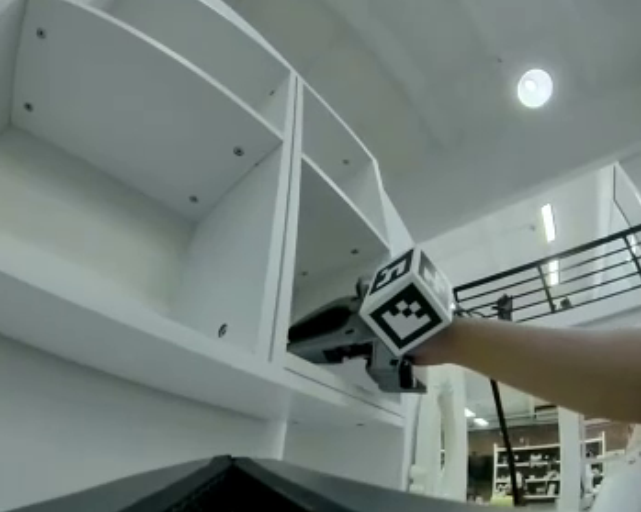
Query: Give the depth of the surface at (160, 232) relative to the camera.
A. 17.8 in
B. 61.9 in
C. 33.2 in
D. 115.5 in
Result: A
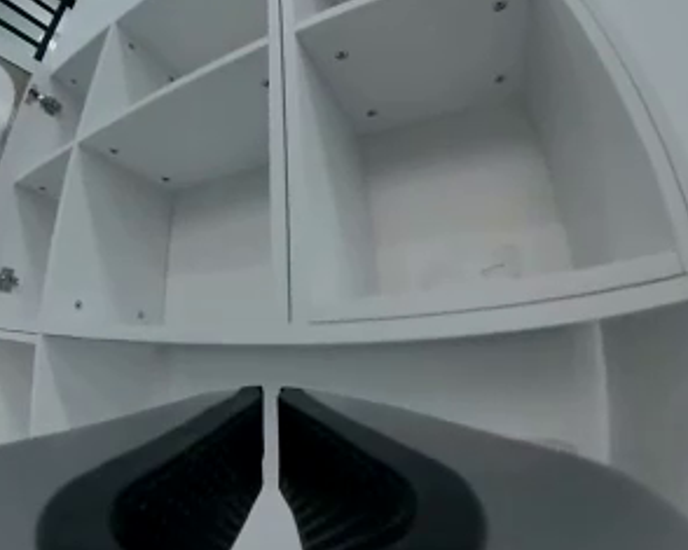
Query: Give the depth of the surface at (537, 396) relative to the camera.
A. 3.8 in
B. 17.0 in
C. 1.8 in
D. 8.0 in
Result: B
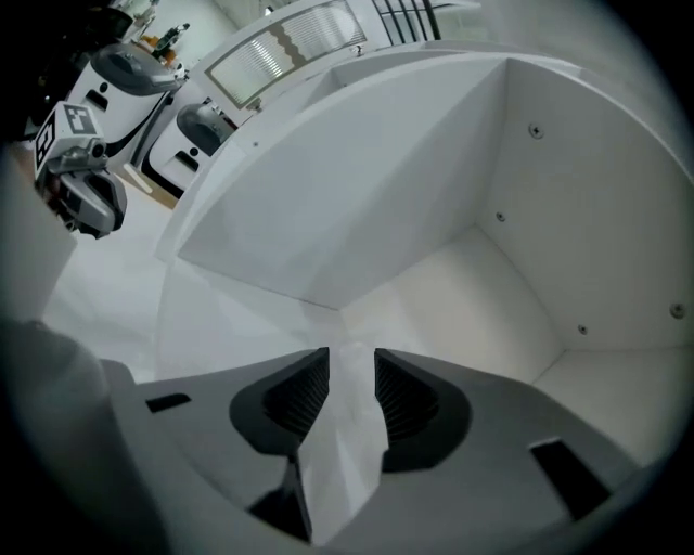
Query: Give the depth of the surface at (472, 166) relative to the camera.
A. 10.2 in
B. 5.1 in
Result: B
